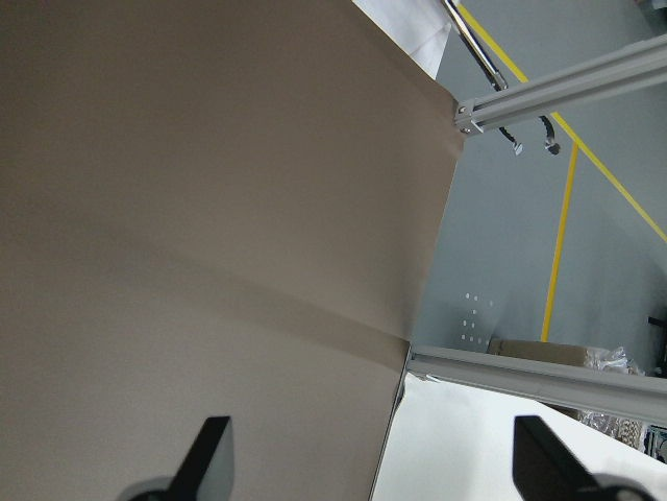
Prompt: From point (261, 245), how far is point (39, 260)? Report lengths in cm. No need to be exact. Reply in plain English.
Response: I get 15 centimetres.

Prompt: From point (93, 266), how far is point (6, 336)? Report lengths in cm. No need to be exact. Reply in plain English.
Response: I get 6 centimetres.

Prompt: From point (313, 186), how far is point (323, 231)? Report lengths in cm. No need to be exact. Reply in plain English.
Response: I get 4 centimetres.

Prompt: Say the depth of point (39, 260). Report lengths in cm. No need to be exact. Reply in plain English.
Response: Roughly 30 centimetres from the viewpoint.

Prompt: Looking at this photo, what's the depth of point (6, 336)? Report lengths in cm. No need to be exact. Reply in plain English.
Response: 28 centimetres or so.

